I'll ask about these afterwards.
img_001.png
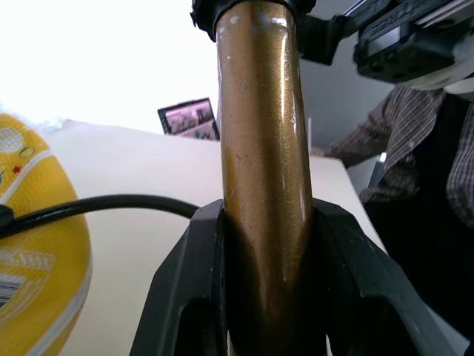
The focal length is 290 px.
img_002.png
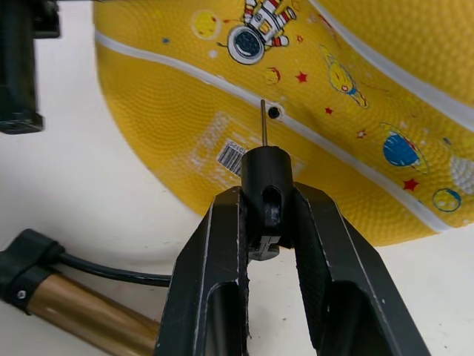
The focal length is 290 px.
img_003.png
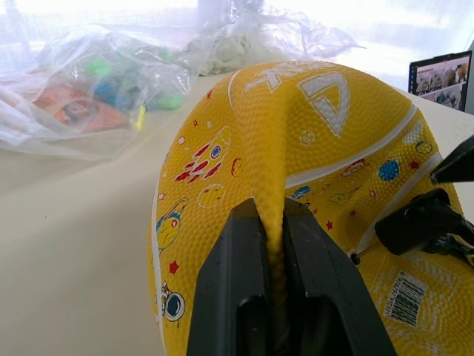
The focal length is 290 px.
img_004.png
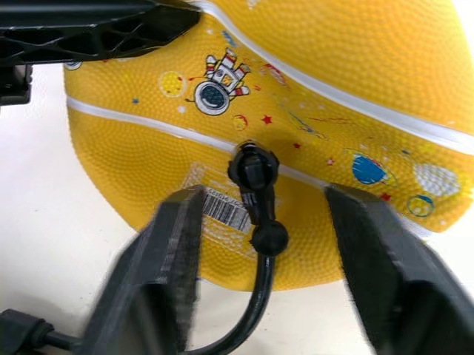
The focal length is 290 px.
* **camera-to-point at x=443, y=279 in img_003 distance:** 5.7 inches
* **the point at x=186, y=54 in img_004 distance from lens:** 4.9 inches
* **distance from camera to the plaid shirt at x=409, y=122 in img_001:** 27.8 inches
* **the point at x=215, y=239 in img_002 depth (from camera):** 2.7 inches
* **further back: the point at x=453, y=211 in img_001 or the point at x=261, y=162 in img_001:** the point at x=453, y=211 in img_001
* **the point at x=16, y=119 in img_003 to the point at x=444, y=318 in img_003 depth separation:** 5.8 inches
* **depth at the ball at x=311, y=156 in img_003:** 4.2 inches
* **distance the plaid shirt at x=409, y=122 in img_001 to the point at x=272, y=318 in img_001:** 30.6 inches
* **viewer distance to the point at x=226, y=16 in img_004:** 4.1 inches
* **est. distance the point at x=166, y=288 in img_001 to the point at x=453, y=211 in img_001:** 29.8 inches
